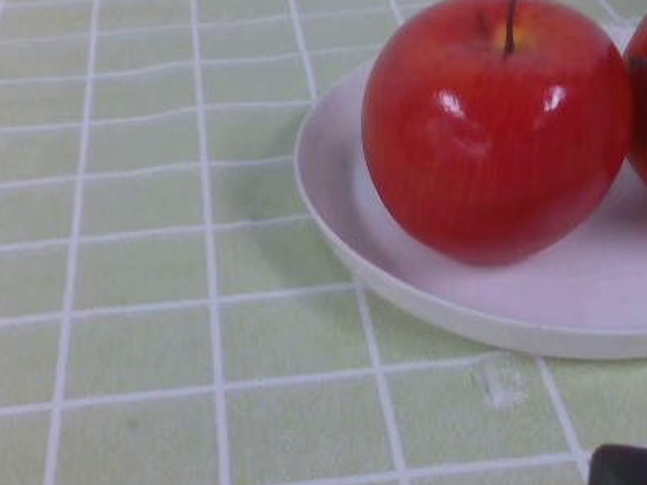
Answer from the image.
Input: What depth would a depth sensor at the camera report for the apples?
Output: 27.6cm
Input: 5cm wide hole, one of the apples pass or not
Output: Nope
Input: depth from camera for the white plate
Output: 30.3cm
